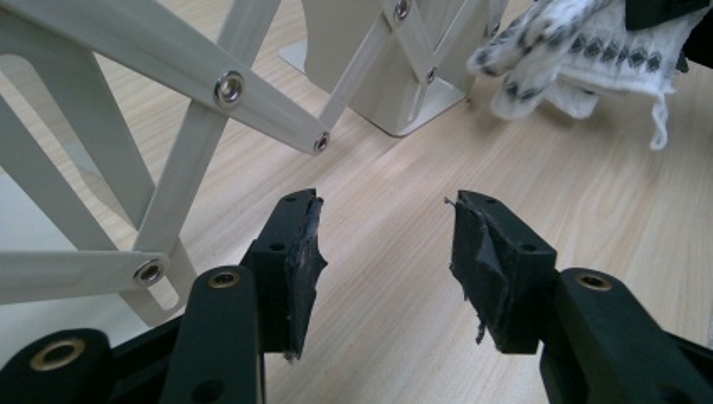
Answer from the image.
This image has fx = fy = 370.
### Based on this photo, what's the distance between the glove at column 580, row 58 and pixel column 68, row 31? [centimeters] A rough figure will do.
28

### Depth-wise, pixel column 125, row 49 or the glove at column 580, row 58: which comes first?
pixel column 125, row 49

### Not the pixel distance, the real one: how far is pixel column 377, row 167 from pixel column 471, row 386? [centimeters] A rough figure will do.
13

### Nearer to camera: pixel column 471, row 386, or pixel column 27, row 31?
pixel column 27, row 31

